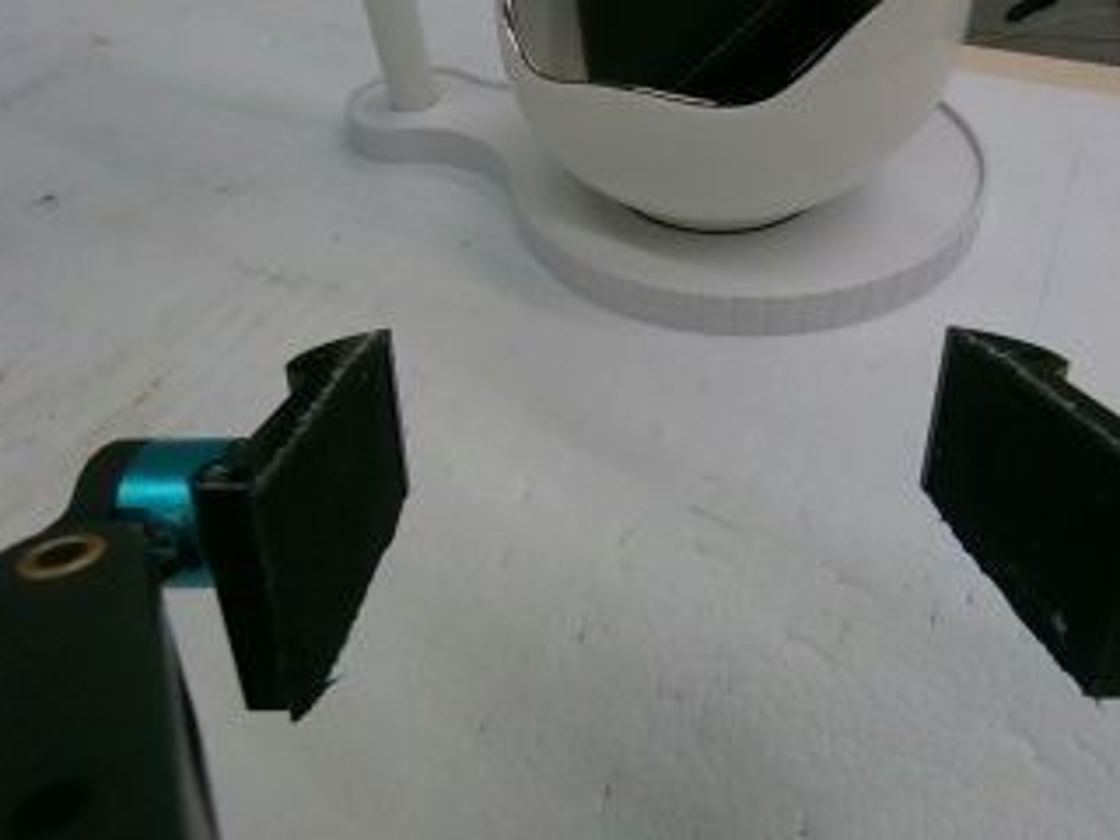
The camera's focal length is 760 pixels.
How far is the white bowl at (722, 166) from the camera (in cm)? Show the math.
Physical size ≈ 11.2 cm
Edges: (523, 115), (929, 115)
Apparent size = 929 - 523 = 406 px
Depth = focal length × physical size / apparent size = 760 × 11.2 / 406 = 21.0 cm
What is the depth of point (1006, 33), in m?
1.688
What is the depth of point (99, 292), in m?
0.263
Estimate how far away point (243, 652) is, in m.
0.079
